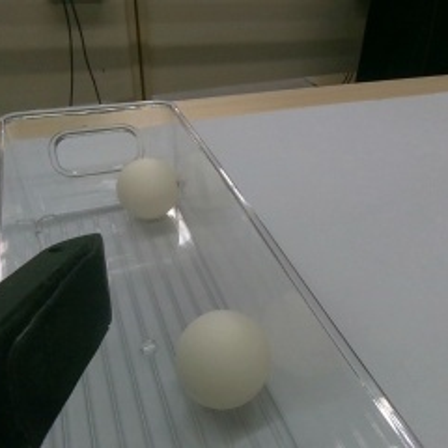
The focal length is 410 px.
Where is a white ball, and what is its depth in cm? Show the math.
Position in the image: (223, 363)
Edges: (208, 315), (238, 405)
Span in pixels = √((238 − 208)² + (405 − 315)²) = 95 px
Real span ≈ 3.8 cm
Distance from the camera = focal length × real span ÷ span in pixels = 410 × 3.8 ÷ 95 = 16.4 cm
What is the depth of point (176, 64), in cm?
144.3
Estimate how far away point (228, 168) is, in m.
0.335
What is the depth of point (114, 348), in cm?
19.8
